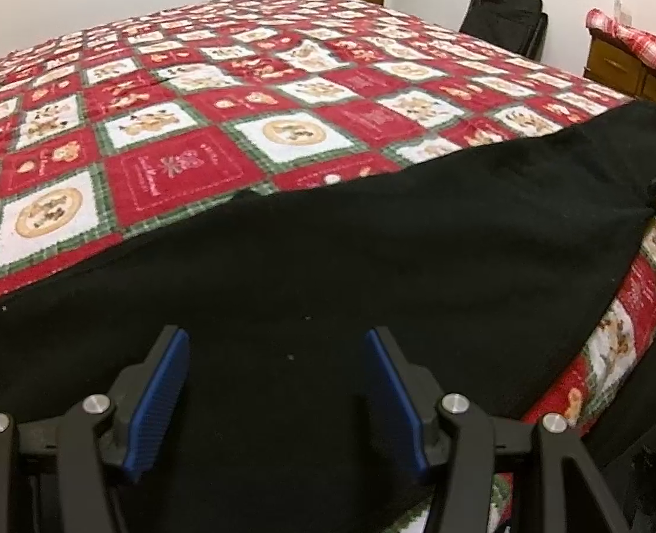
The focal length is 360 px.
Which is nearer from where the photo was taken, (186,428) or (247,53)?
(186,428)

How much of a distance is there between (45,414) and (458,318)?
0.588ft

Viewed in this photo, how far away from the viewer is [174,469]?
0.100 m

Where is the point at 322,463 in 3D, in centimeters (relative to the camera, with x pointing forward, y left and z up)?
(11.2, 0.0, -6.8)

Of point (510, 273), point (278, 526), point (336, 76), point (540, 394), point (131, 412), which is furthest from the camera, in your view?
point (336, 76)

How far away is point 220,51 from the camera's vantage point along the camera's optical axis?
0.496 metres

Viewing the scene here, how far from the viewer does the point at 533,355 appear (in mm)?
158

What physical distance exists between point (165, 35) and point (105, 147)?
22.28 inches

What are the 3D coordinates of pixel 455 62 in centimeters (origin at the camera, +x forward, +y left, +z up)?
(53.7, -24.0, 35.0)

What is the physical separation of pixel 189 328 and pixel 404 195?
0.447ft

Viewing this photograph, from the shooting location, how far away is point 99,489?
0.151ft

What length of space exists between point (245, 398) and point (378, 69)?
462mm

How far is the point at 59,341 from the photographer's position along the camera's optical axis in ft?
0.368

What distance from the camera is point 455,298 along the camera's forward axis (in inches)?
6.64

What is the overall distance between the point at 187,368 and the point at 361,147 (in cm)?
21.7

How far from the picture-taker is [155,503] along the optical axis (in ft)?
0.299

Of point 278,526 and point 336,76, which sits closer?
point 278,526

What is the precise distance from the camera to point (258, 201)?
173mm

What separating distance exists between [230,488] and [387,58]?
0.581 metres

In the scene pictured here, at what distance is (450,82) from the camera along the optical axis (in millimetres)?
414

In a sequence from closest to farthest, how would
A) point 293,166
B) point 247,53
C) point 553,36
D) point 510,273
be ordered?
1. point 510,273
2. point 293,166
3. point 247,53
4. point 553,36

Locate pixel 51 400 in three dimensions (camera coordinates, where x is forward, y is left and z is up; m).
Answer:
(0.098, 0.100, -0.053)

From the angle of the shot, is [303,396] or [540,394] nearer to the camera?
[303,396]
